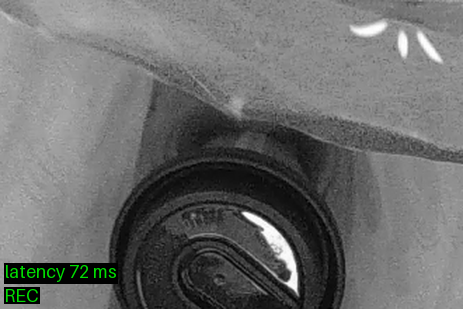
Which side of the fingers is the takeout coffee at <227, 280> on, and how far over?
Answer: The side offset from the fingertips to the takeout coffee at <227, 280> works out to 1.1 centimeters to the right.
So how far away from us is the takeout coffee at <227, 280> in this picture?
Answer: The depth of the takeout coffee at <227, 280> is 19.0 centimeters.
